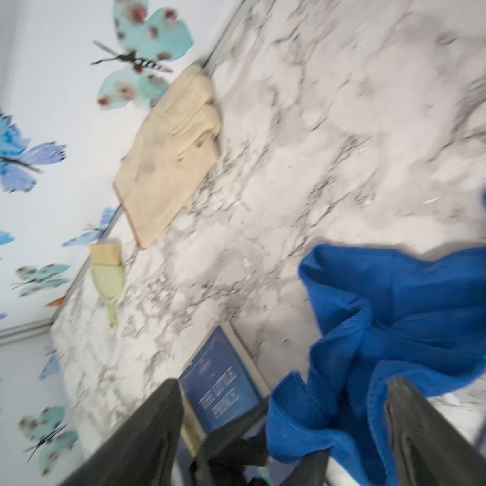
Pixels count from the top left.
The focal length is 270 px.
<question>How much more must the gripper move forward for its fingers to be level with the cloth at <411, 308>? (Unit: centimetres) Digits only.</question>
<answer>10.7</answer>
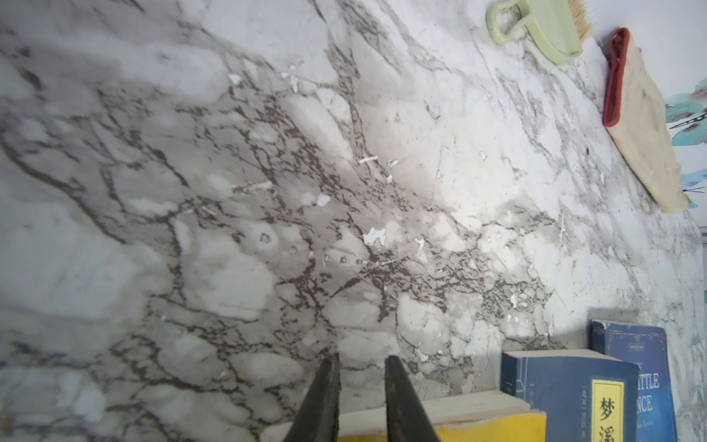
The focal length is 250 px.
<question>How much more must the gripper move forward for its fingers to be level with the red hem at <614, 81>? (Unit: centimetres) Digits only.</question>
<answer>25.8</answer>
